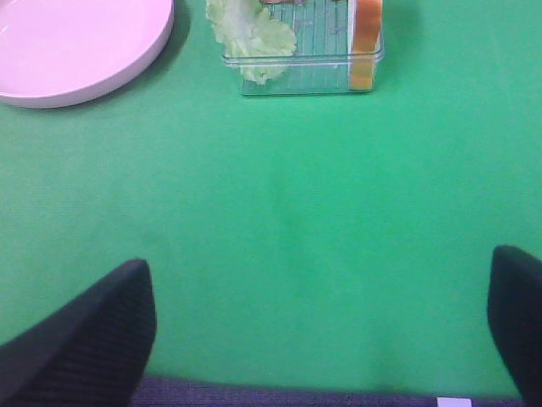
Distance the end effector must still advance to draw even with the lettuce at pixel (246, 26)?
14.1 inches.

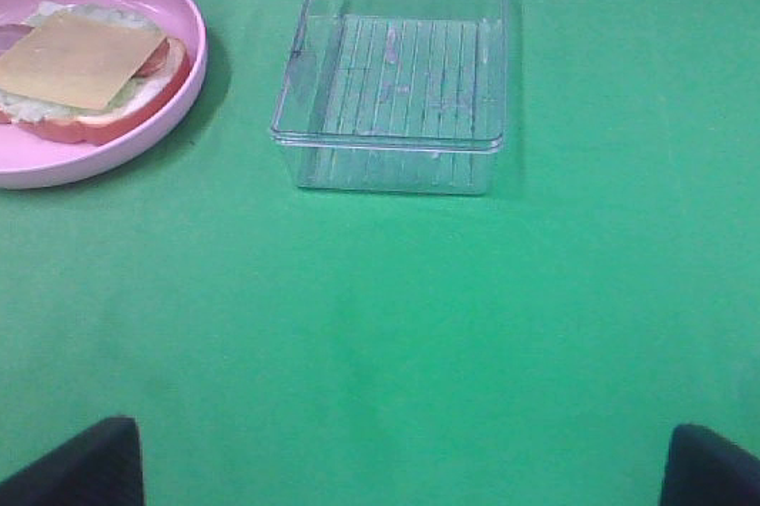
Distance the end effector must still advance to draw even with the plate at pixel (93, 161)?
12.6 inches.

